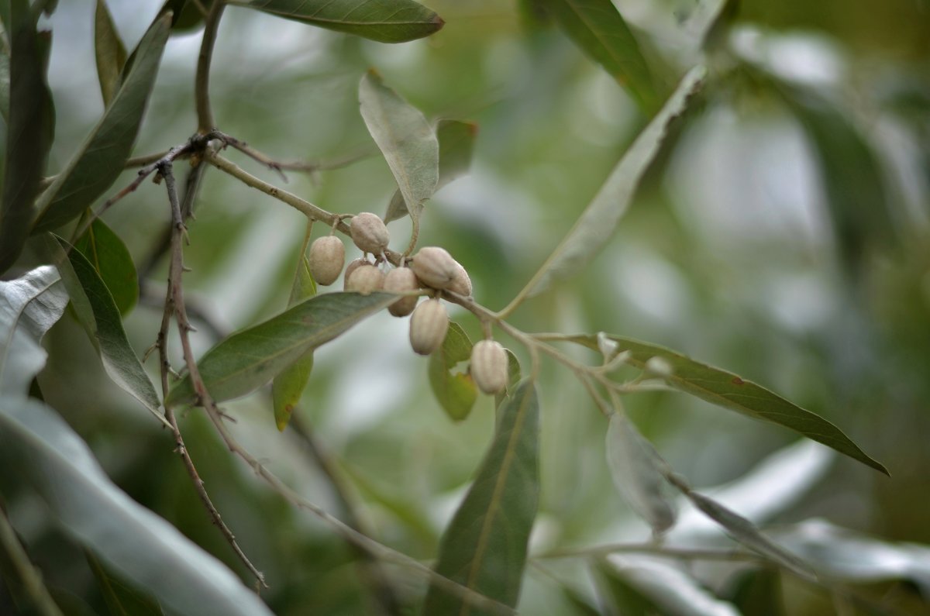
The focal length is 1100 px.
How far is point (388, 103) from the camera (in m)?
0.24
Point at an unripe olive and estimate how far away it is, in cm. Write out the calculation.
Pixel: (428, 327)
Edge pixels: (421, 355), (435, 299)
Size in the image = √((435 - 421)² + (355 - 299)²) = 58 px
Actual size ≈ 1.1 cm
Distance from the camera = focal length × actual size / size in the image = 1100 × 1.1 / 58 = 20.9 cm
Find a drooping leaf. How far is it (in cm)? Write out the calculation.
Pixel: (738, 397)
Edge pixels: (571, 338), (886, 472)
Size in the image = √((886 - 571)² + (472 - 338)²) = 342 px
Actual size ≈ 7.0 cm
Distance from the camera = focal length × actual size / size in the image = 1100 × 7.0 / 342 = 22.5 cm
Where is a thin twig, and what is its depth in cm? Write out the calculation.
Pixel: (163, 359)
Edge pixels: (160, 170), (264, 586)
Size in the image = √((264 - 160)² + (586 - 170)²) = 429 px
Actual size ≈ 8.5 cm
Distance from the camera = focal length × actual size / size in the image = 1100 × 8.5 / 429 = 21.8 cm
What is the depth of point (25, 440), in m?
0.19
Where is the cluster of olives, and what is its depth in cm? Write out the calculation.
Pixel: (409, 281)
Edge pixels: (331, 235), (506, 369)
Size in the image = √((506 - 331)² + (369 - 235)²) = 220 px
Actual size ≈ 4.3 cm
Distance from the camera = focal length × actual size / size in the image = 1100 × 4.3 / 220 = 21.5 cm
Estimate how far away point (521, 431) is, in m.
0.22
